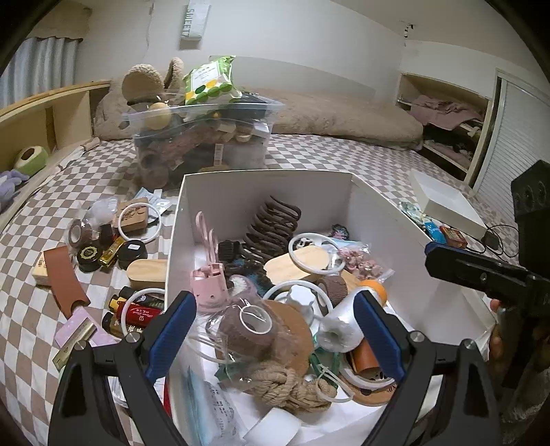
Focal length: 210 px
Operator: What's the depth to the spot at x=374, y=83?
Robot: 112.9 cm.
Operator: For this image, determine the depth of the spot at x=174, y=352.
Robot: 7.7 cm.
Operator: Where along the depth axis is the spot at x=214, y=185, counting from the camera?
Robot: 27.3 cm.
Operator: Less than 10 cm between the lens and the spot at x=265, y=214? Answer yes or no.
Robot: No.
